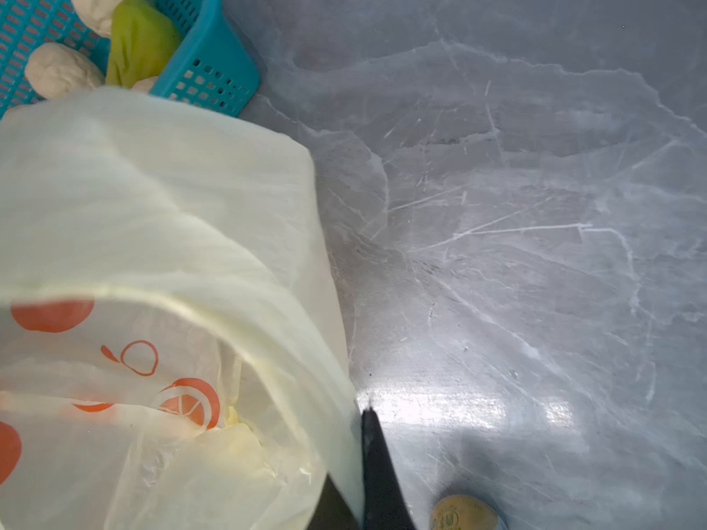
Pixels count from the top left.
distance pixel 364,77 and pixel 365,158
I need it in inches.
2.8 inches

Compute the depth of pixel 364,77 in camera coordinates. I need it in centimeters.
27.6 centimeters

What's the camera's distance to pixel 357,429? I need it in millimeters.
83 millimeters

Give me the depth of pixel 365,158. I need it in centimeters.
28.0 centimeters

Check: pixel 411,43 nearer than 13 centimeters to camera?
no

